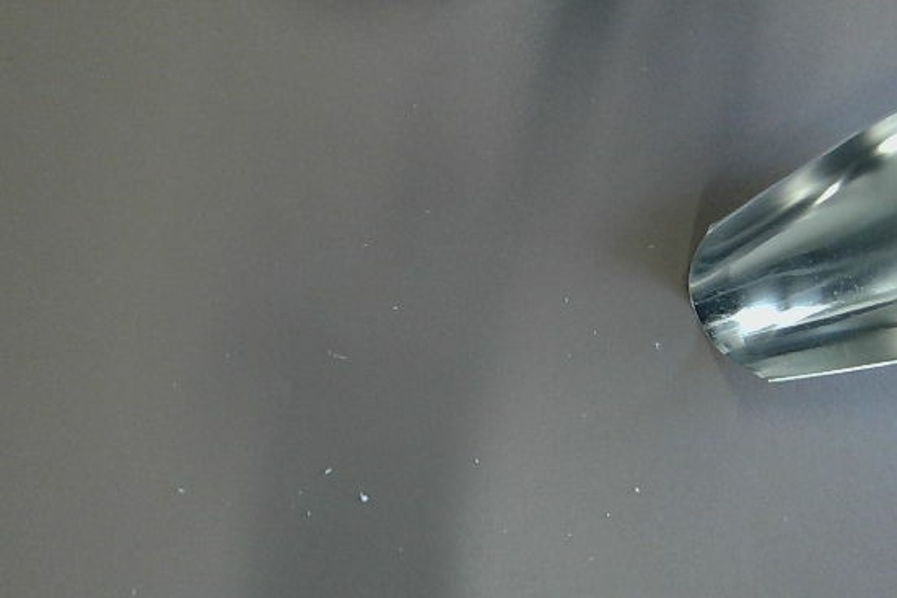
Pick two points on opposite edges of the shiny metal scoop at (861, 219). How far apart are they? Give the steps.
Physical size: about 9.3 cm
Edge pixels: (848, 138), (884, 363)
Size in the image = sqrt((884 - 848)^2 + (363 - 138)^2) = 228 px
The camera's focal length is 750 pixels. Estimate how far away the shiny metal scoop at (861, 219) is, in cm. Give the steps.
Depth = focal length * physical size / size in the image = 750 * 9.3 / 228 = 30.6 cm
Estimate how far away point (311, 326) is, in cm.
32.8
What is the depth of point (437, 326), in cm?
32.8
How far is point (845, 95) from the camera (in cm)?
32.9
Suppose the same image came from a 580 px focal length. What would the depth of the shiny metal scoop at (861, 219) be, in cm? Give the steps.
Depth = focal length * physical size / size in the image = 580 * 9.3 / 228 = 23.7 cm
